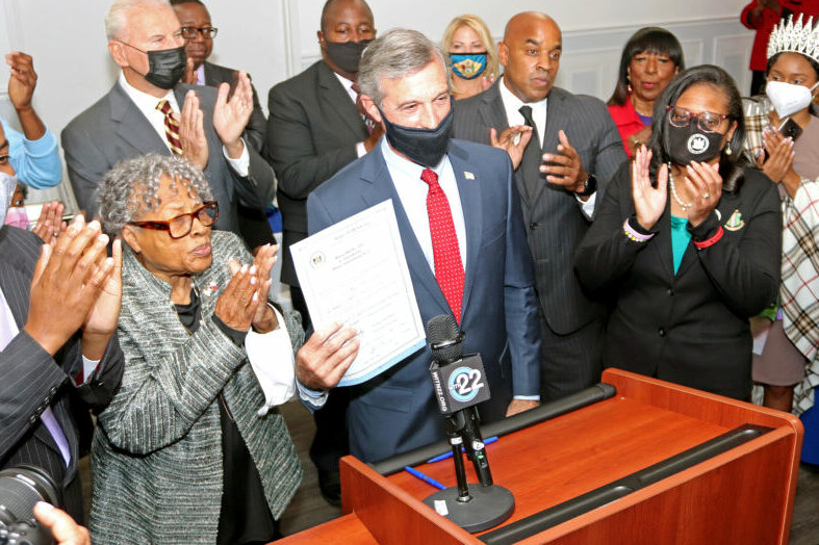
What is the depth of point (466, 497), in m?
1.500
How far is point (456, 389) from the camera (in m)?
1.468
